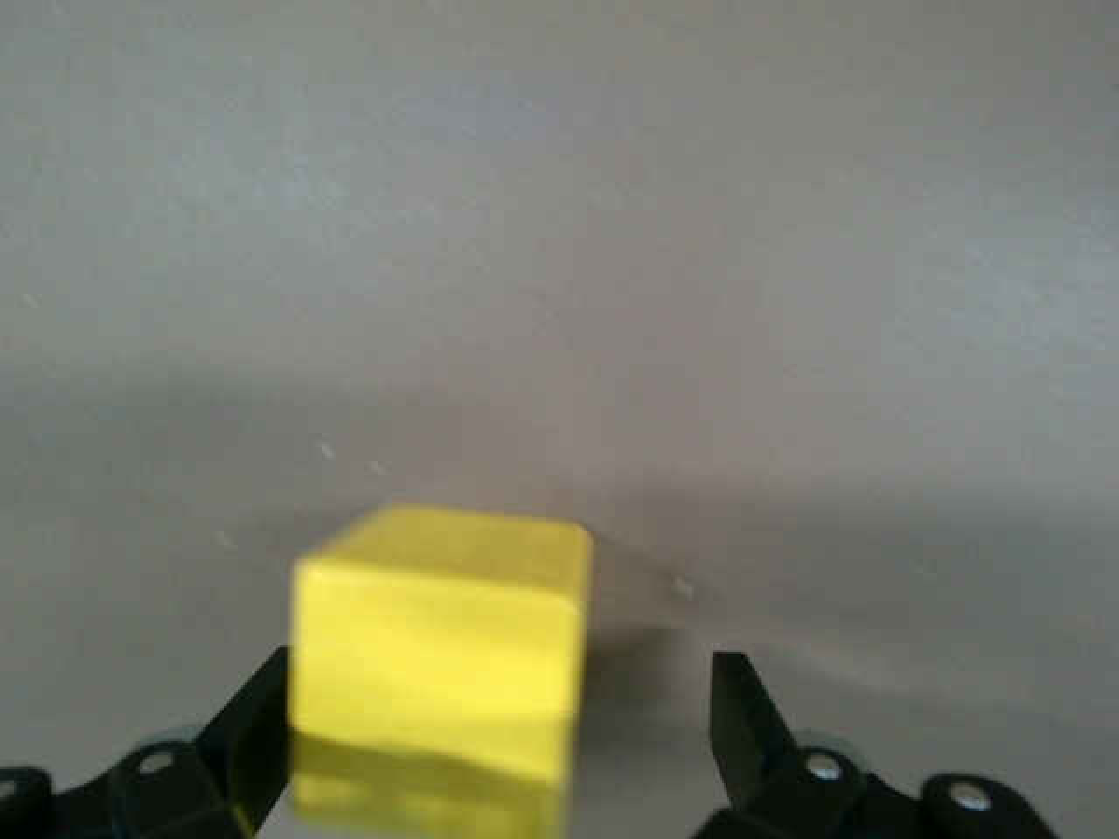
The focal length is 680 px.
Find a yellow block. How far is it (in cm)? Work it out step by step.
Location: (441, 619)
Endpoints: (292, 661), (579, 685)
Apparent size = sqrt((579 - 292)^2 + (685 - 661)^2) = 288 px
Actual size ≈ 4.9 cm
Distance = focal length * actual size / apparent size = 680 * 4.9 / 288 = 11.6 cm
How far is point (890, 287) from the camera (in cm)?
14.8
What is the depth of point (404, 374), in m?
0.16
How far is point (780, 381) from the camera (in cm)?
15.2
